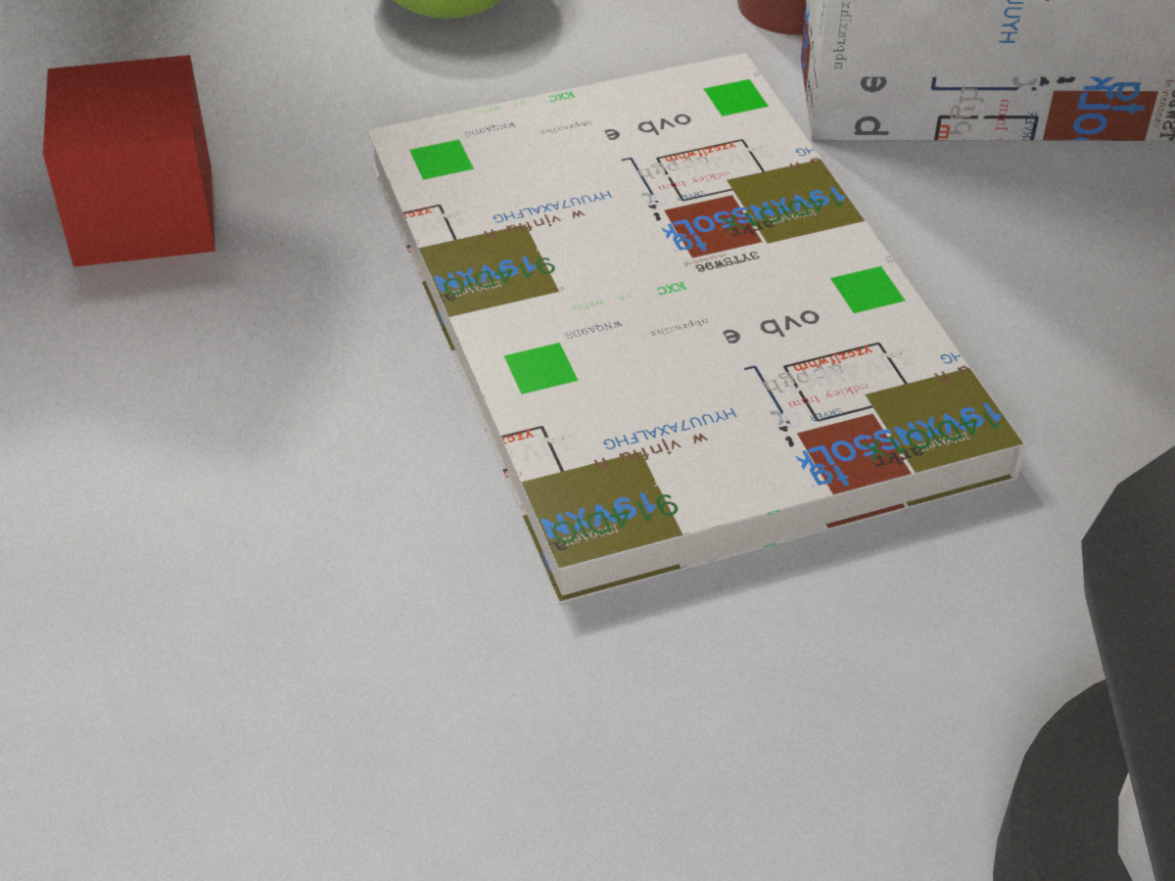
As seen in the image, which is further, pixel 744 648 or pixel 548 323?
pixel 548 323

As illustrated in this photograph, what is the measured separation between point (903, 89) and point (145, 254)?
299 millimetres

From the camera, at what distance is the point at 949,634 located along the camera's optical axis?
555mm

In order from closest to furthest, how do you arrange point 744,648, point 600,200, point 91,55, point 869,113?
point 744,648
point 600,200
point 869,113
point 91,55

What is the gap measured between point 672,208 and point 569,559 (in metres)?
0.174

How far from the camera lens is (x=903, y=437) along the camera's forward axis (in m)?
0.590

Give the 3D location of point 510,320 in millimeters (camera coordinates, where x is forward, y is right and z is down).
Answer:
(629, -27, -42)

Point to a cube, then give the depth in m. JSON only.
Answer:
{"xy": [128, 160], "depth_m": 0.645}

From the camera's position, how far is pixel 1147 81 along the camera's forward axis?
2.319ft

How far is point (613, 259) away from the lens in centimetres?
65.1

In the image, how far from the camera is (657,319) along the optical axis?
0.629 m

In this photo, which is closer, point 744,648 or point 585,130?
point 744,648

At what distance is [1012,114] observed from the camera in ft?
2.356

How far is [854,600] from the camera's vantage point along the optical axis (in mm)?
565

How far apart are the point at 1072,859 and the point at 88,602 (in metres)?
0.303

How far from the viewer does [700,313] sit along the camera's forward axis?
63.1cm

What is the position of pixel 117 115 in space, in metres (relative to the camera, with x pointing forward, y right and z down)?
(0.652, -0.170, -0.117)

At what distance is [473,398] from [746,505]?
0.111 metres
